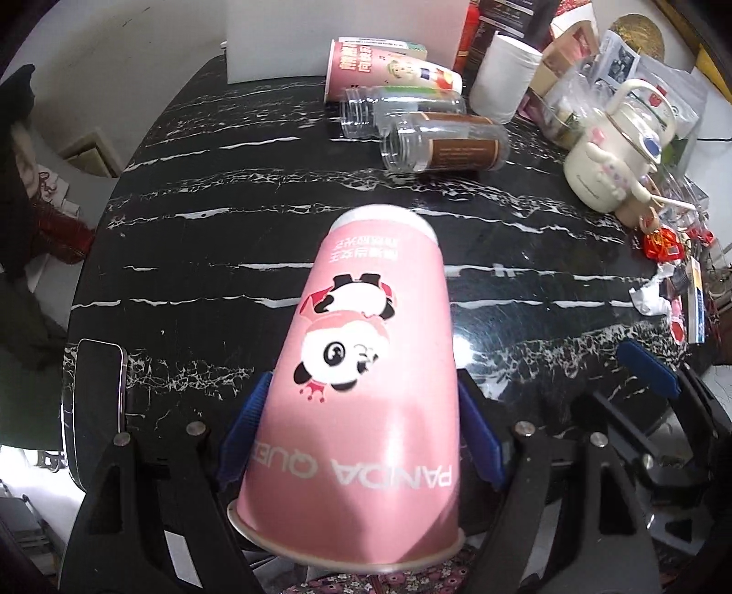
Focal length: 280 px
true distance the spot at pixel column 363, row 151 to the spot at pixel column 439, row 133 = 89 mm.
depth separation the spot at pixel column 439, row 133 to the spot at pixel column 363, row 151 = 59 mm.
depth at the spot at pixel column 569, row 124 = 270 mm.
true distance the spot at pixel column 394, row 90 to the spot at pixel column 569, row 124 = 278 mm.
the spot at pixel column 394, row 90 vs the spot at pixel column 343, row 315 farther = The spot at pixel column 394, row 90.
distance the spot at pixel column 348, row 58 to the spot at pixel column 343, row 315 = 301 mm.
the spot at pixel column 381, row 376 camera range = 79 mm.
camera depth of the spot at pixel column 348, row 58 = 231 mm.
